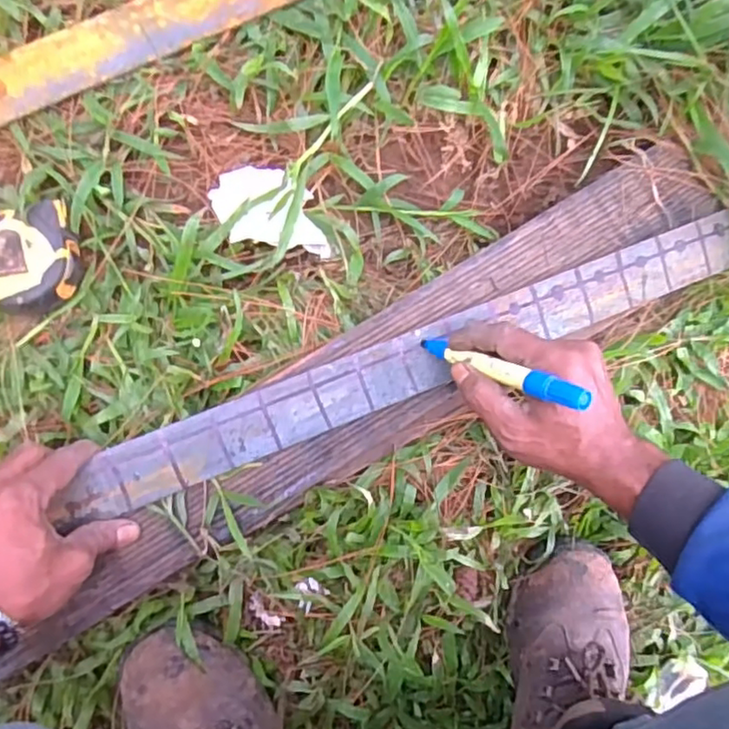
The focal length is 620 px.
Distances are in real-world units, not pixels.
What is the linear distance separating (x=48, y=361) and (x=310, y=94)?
0.297 m

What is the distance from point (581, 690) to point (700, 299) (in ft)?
1.169

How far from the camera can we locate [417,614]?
53.3 cm

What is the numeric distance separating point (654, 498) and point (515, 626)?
0.760 feet

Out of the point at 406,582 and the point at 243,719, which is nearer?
the point at 243,719

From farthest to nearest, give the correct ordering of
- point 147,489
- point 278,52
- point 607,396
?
point 278,52 → point 147,489 → point 607,396

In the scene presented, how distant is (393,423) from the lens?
50.2 centimetres

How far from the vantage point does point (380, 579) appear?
20.77 inches

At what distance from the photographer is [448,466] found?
1.767 feet

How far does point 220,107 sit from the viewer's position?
530mm

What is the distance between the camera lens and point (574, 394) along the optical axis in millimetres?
367

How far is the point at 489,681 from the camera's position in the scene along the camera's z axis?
0.528 metres

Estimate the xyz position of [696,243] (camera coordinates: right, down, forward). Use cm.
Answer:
(28.8, -10.4, 53.0)

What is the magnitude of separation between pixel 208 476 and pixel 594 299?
1.142ft

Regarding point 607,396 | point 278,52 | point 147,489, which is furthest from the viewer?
point 278,52

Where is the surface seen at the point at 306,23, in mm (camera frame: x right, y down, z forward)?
(-46, -274, 522)

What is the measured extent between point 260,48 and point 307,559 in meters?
0.429

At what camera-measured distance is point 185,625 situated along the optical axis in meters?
0.490

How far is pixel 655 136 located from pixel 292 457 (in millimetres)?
419

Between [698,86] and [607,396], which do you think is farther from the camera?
[698,86]

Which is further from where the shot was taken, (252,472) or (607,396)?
(252,472)

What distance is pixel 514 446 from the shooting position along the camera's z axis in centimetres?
40.3

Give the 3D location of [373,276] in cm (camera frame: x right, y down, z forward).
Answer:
(0.8, -7.5, 53.6)
